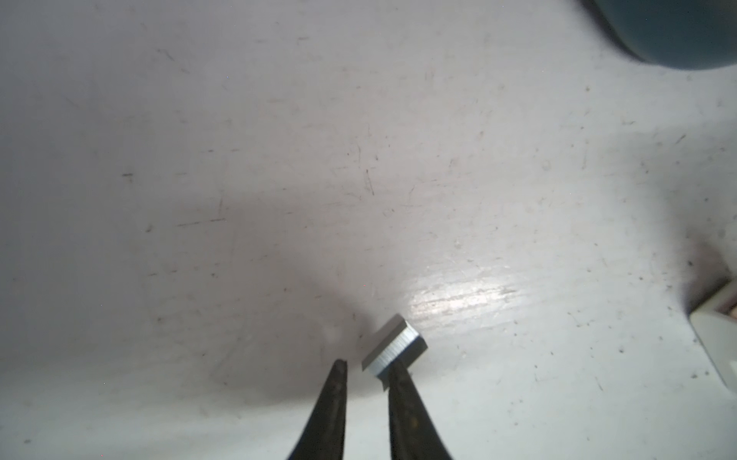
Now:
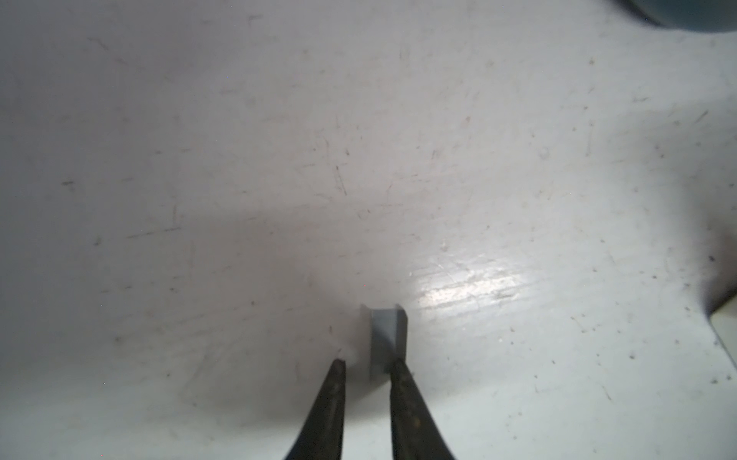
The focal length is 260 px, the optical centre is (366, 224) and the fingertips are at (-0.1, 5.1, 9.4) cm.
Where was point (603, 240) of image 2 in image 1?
[596, 243]
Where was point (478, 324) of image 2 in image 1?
[486, 316]
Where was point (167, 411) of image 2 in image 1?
[199, 390]
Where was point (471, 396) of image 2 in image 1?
[478, 383]
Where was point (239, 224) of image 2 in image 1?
[278, 217]
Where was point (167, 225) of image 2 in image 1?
[213, 216]
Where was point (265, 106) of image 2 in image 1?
[307, 115]
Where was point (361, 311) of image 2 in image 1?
[382, 300]
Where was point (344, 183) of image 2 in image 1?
[372, 184]
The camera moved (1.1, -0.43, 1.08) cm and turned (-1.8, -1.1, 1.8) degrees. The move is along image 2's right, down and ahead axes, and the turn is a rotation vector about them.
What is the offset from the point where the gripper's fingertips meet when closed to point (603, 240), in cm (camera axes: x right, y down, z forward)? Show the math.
Same point in image 1: (596, 243)
Lens distortion: small
With the camera's turn undone = (596, 243) rotated by (1.8, 1.1, -1.8) degrees = (605, 228)
Parallax in y = 228 − 240 = -12 px
Pixels from centre = 228 − 224 = 4 px
Depth = (focal length × move down − pixels from centre × move ahead) / parallax = (260 × (-0.43) − 4 × 1.08) / (-12) = (-111.8 − 4.32) / (-12) = -116.12 / (-12) = 9.7 cm
Right of the camera = (x − centre x) × depth / focal length = (603 − 366) × 9.7 / 260 = 8.8 cm
Down from the camera = (y − centre y) × depth / focal length = (240 − 224) × 9.7 / 260 = 0.6 cm
Offset = (right, down, depth) − fingertips = (8.8, 0.6, 9.7) − (-0.1, 5.1, 9.4) = (8.9, -4.5, 0.3) cm
Between the fingers? no
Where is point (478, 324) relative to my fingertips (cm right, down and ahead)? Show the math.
Same point in image 1: (486, 316)
Lens distortion: small
With the camera's turn undone = (486, 316) rotated by (1.8, 1.1, -1.8) degrees = (494, 304)
Parallax in y = 304 − 324 = -20 px
Pixels from centre = 304 − 224 = 80 px
Depth = (focal length × move down − pixels from centre × move ahead) / parallax = (260 × (-0.43) − 80 × 1.08) / (-20) = (-111.8 − 86.4) / (-20) = -198.2 / (-20) = 9.9 cm
Right of the camera ≈ 4.3 cm
Down from the camera ≈ 3.6 cm
Offset = (right, down, depth) − fingertips = (4.3, 3.6, 9.9) − (-0.1, 5.1, 9.4) = (4.4, -1.5, 0.5) cm
Between the fingers? maybe
